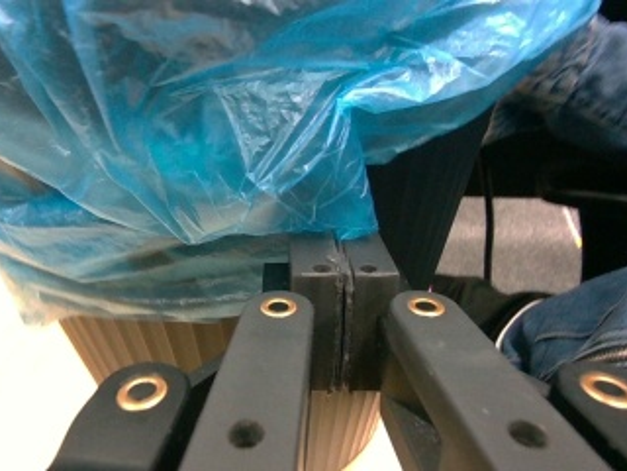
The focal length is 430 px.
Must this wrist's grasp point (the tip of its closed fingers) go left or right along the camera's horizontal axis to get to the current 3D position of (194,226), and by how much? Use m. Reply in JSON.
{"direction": "left", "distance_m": 0.036}

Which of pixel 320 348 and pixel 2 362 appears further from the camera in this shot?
pixel 2 362

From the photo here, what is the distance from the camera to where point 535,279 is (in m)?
1.325

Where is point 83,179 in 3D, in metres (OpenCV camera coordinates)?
(-0.058, -0.014, 0.104)

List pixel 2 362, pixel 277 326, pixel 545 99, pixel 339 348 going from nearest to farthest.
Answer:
1. pixel 277 326
2. pixel 339 348
3. pixel 2 362
4. pixel 545 99

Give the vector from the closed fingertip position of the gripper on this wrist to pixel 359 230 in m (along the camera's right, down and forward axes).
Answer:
(0.007, -0.008, -0.009)

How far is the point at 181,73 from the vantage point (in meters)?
0.105

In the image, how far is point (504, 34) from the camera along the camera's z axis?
11.4 centimetres

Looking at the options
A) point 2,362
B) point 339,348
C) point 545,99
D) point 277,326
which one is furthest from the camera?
point 545,99

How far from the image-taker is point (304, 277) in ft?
0.277

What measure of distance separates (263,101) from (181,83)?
0.84 inches

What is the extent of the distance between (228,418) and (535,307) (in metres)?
0.392

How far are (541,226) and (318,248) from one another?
166.3 cm

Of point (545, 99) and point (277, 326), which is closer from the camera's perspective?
point (277, 326)

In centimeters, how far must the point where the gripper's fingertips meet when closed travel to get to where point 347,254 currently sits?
1.9

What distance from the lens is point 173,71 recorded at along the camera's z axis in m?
0.104

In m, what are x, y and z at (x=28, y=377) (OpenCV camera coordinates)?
(-0.207, 0.103, 0.294)

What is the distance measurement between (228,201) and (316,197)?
0.076 ft

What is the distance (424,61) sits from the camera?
0.367 feet

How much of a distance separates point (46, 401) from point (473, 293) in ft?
1.318

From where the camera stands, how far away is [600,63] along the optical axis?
374 mm

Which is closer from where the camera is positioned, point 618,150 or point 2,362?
point 2,362

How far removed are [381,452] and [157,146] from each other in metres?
0.233

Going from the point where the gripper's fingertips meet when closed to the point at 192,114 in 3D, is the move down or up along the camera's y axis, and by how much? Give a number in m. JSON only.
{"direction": "up", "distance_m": 0.038}

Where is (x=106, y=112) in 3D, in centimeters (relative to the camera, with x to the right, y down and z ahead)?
(-5.3, -3.1, 10.5)

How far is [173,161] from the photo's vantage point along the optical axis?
0.363 feet

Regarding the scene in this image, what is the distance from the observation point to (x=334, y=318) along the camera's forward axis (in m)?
0.088
